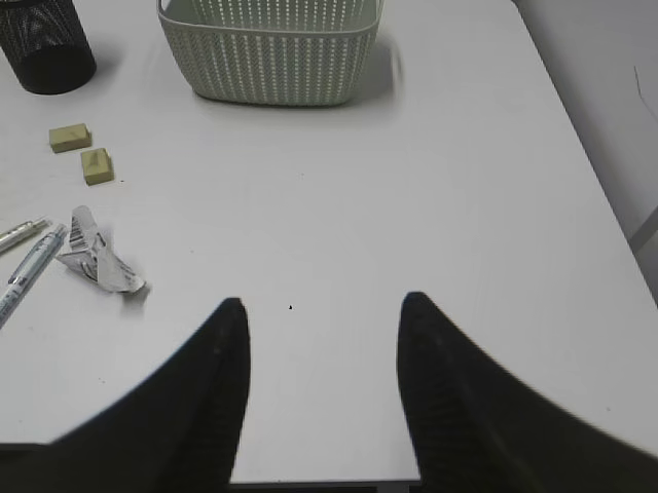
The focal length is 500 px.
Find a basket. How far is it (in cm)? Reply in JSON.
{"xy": [272, 57], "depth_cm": 45.4}
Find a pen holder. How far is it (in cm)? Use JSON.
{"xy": [42, 46], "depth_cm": 47.7}
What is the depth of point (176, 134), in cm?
48.4
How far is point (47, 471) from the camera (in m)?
0.058
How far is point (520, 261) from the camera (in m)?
0.403
